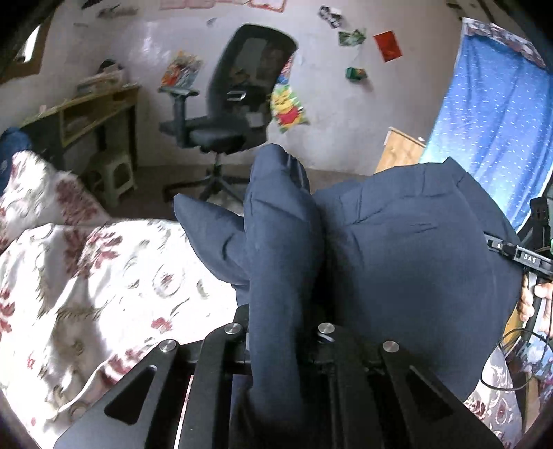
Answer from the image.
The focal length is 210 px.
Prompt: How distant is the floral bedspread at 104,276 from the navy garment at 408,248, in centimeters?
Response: ~44 centimeters

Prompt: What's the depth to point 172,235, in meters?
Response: ~0.39 meters

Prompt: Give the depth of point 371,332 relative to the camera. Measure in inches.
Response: ~4 inches

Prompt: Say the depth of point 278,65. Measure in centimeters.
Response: ~77 centimeters

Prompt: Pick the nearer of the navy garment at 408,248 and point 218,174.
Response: the navy garment at 408,248

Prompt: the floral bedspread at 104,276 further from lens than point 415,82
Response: no

